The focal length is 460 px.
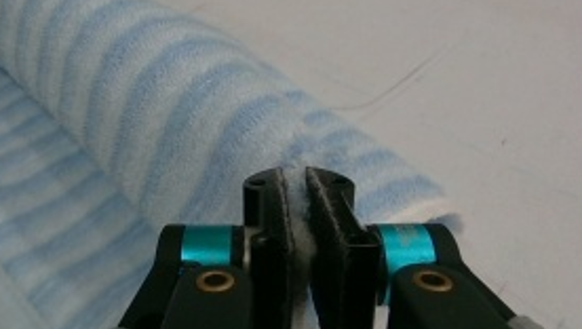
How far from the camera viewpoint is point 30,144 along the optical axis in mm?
209

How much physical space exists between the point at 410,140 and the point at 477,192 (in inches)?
1.52

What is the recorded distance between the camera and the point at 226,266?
0.224 feet

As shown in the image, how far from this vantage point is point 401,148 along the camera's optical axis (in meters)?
0.215

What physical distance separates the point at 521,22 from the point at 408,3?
0.068m

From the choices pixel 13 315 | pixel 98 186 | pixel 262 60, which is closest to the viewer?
pixel 13 315

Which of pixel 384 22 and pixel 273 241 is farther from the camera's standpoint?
pixel 384 22

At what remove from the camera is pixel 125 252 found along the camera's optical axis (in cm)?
16.8

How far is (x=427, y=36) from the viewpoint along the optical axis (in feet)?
0.928

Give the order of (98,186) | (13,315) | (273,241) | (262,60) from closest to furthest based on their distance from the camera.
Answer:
(273,241), (13,315), (98,186), (262,60)

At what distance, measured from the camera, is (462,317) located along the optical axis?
62mm

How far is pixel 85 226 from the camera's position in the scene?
0.175 metres

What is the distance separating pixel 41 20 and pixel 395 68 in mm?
176

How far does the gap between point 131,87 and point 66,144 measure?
0.074 metres

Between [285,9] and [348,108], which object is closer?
[348,108]

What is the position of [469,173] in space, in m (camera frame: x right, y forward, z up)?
(0.075, 0.204, -0.004)

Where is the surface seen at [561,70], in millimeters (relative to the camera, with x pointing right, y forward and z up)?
(142, 260, 49)

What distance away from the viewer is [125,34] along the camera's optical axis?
163mm

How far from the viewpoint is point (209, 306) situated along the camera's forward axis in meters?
0.060

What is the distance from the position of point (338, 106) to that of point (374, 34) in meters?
0.074

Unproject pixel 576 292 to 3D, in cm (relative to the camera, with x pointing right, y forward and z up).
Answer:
(9.8, 16.5, -4.4)

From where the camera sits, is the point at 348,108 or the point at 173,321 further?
the point at 348,108

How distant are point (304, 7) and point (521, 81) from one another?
0.450ft
